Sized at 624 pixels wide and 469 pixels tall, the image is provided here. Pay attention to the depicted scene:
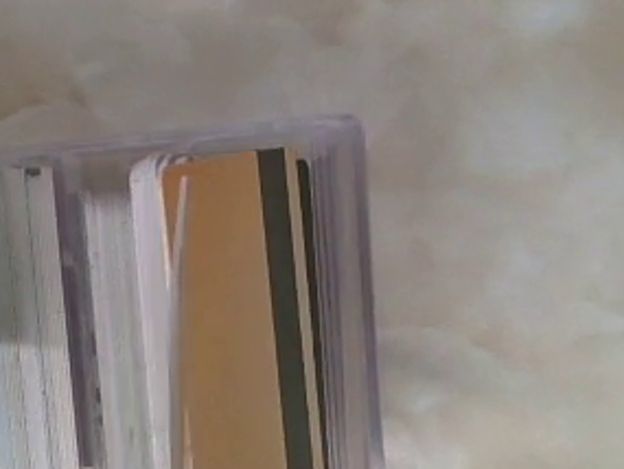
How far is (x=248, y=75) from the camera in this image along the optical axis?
0.225 m

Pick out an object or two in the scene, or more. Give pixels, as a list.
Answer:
- tan card (228, 353)

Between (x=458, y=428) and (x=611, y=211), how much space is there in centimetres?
6.4

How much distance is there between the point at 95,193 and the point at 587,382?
0.419 feet

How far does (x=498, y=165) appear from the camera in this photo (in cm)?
21.8

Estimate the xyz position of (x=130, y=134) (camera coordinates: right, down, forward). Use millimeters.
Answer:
(-50, -27, 231)

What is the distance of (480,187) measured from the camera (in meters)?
0.219

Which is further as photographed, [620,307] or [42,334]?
[620,307]

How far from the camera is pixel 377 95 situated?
0.221 m

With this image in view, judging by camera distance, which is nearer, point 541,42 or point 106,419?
point 106,419

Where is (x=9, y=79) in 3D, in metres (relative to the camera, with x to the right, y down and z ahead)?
(-0.085, -0.044, 0.235)

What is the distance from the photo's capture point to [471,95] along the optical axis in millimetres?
217

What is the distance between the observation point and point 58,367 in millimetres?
179

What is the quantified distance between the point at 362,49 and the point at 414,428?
0.097m

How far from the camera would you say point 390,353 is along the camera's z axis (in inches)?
8.90

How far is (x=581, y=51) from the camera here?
213 mm
